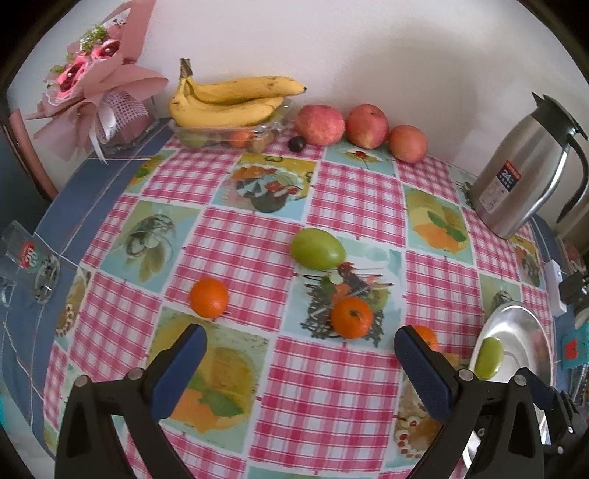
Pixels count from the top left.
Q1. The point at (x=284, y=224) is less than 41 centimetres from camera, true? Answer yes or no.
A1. Yes.

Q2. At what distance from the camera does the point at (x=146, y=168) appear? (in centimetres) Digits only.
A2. 29.2

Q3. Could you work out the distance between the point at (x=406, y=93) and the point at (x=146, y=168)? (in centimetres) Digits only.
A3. 45.9

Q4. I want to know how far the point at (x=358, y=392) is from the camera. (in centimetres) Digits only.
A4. 17.2

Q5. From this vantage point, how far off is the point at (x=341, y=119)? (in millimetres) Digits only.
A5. 300

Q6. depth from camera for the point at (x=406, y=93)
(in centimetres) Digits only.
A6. 28.0

